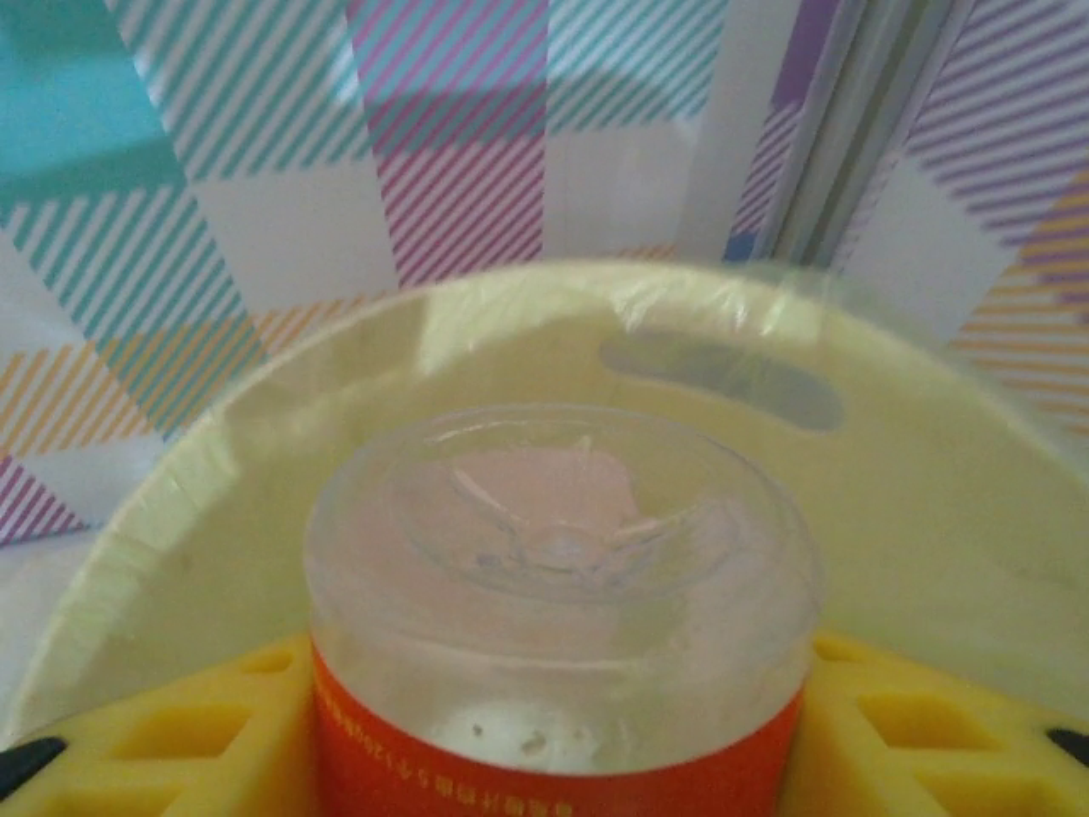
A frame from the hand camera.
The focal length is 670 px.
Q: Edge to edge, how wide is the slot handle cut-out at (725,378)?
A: 1.8 cm
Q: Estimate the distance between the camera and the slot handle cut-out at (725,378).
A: 22.8 cm
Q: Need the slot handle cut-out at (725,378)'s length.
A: 7.8 cm
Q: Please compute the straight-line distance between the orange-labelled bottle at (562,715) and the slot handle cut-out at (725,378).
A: 18.5 cm
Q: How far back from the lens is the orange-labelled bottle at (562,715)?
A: 5.8 cm
